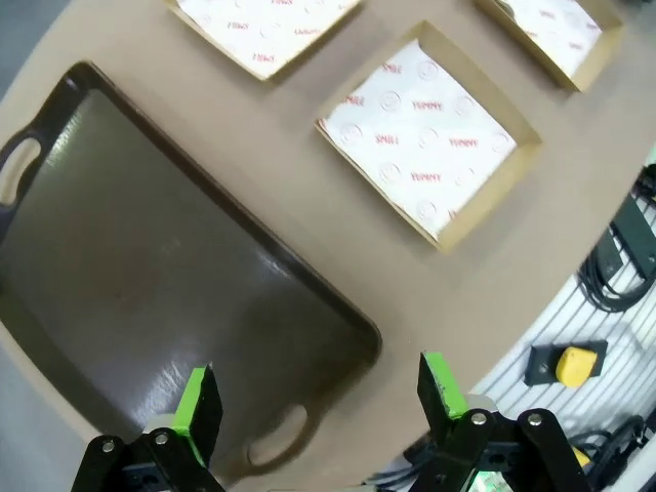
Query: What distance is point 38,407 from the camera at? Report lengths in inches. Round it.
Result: around 15in
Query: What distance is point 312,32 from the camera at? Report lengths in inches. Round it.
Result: around 11in
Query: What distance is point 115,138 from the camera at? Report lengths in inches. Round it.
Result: around 11in
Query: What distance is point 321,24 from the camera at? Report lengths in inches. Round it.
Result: around 11in
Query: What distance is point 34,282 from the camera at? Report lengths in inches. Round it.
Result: around 12in
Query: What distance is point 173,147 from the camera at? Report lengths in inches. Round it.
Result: around 10in
